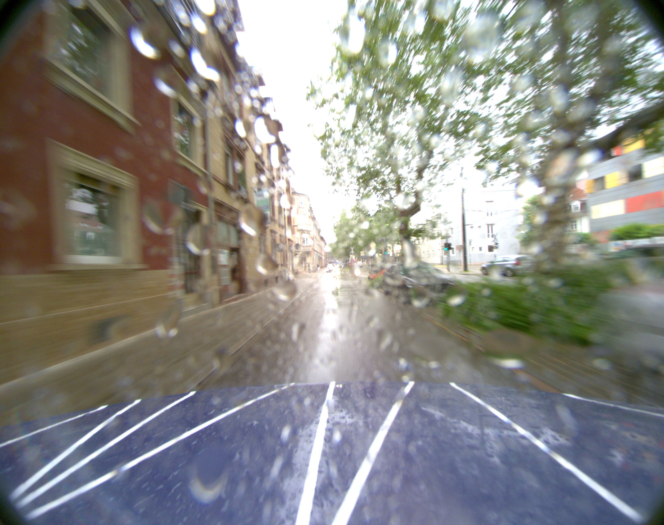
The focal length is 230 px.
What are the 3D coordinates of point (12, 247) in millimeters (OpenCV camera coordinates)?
(-4422, -246, 3212)

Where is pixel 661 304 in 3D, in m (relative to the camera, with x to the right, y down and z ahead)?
(5.16, 0.62, 3.67)

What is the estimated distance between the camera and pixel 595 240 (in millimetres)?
24448

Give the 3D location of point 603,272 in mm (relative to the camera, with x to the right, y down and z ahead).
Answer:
(11289, 327, 9736)

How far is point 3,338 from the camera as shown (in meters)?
3.06

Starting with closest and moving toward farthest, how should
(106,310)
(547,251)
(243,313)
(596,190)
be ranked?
(106,310) < (547,251) < (243,313) < (596,190)

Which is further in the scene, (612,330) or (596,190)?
(596,190)

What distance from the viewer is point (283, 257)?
20.6 m

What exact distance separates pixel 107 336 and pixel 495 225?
2023 inches

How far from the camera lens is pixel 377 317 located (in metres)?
8.27

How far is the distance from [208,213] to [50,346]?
5487 mm

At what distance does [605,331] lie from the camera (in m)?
4.03

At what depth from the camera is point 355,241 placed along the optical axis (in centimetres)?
5369

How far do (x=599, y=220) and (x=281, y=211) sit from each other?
32.1m

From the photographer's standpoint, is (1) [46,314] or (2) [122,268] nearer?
(1) [46,314]

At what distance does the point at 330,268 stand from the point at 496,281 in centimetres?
3132

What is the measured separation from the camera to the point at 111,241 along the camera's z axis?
4.81m

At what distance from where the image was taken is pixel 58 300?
3711 mm

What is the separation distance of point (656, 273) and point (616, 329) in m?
7.82

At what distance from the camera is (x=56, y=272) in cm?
370

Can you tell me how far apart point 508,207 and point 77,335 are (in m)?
53.9

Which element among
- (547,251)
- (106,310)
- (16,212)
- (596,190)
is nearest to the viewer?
(16,212)
